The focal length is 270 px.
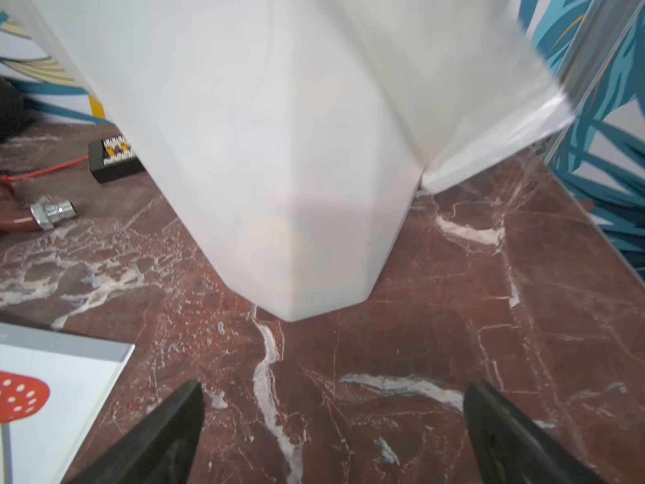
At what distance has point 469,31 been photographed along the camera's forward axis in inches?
2.83

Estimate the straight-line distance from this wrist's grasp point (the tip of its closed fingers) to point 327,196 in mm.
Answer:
69

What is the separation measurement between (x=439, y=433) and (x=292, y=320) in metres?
0.116

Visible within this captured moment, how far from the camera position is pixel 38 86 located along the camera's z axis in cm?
41.1

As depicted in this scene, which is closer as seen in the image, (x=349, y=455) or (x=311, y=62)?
(x=311, y=62)

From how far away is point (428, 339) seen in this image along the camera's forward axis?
0.196 meters

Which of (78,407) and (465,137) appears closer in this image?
(465,137)

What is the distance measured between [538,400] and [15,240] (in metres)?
0.454

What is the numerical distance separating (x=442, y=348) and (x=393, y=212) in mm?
110

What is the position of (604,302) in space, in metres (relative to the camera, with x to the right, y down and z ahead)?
(0.228, 0.046, 0.209)

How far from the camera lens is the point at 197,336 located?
0.670ft

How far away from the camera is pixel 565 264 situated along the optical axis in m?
0.234

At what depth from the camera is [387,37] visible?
70mm

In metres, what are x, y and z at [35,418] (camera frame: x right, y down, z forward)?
(-0.175, 0.100, 0.175)

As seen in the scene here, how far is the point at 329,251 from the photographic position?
0.146 metres

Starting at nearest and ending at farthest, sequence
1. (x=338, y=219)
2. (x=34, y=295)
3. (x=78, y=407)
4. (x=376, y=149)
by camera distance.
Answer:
1. (x=376, y=149)
2. (x=338, y=219)
3. (x=78, y=407)
4. (x=34, y=295)

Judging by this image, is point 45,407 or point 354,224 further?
point 45,407

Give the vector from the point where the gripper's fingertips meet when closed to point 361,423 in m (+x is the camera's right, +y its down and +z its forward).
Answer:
(0.019, 0.054, 0.070)

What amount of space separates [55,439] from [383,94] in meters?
0.246

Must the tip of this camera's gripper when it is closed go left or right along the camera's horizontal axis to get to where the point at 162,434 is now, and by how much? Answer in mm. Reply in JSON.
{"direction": "left", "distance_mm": 48}

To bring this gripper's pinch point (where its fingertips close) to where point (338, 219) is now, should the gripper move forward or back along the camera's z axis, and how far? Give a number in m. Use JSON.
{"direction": "forward", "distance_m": 0.030}

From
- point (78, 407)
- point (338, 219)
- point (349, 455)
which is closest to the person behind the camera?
point (338, 219)

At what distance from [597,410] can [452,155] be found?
0.181 meters

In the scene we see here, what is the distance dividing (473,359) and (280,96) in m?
0.197

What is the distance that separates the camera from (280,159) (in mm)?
95

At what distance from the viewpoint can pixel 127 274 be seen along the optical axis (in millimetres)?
242

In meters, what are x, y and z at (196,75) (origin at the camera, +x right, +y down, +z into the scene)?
(-0.034, -0.043, 0.076)
